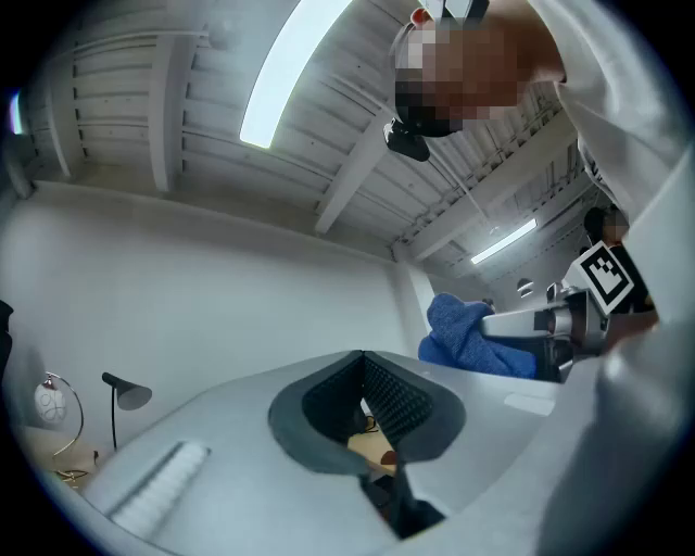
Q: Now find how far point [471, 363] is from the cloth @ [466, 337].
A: 27mm.
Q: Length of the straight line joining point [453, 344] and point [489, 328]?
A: 40mm.
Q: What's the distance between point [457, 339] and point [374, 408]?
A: 111mm.
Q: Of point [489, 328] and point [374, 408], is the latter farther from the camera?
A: No.
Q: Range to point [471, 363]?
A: 124mm.
